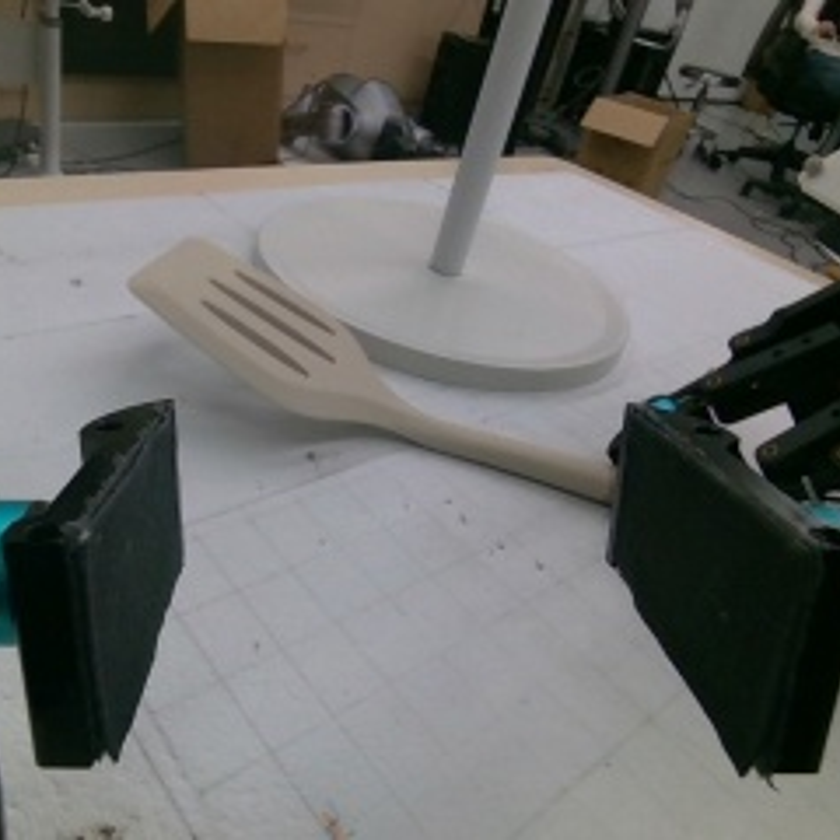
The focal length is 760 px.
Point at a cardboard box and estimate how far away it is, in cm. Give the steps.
Pixel: (638, 131)
Endpoints: (587, 119), (674, 156)
Apparent size = sqrt((674 - 587)^2 + (156 - 119)^2) = 95 px
Real size: about 37.1 cm
Distance from the camera = focal length * real size / apparent size = 760 * 37.1 / 95 = 296.8 cm
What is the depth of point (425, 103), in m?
3.155
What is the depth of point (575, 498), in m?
0.290
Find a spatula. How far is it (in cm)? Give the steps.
Pixel: (278, 341)
Endpoints: (143, 266), (515, 475)
Apparent size = sqrt((515 - 143)^2 + (475 - 266)^2) = 427 px
Real size: about 16.6 cm
Distance from the camera = focal length * real size / apparent size = 760 * 16.6 / 427 = 29.5 cm
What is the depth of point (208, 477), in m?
0.260
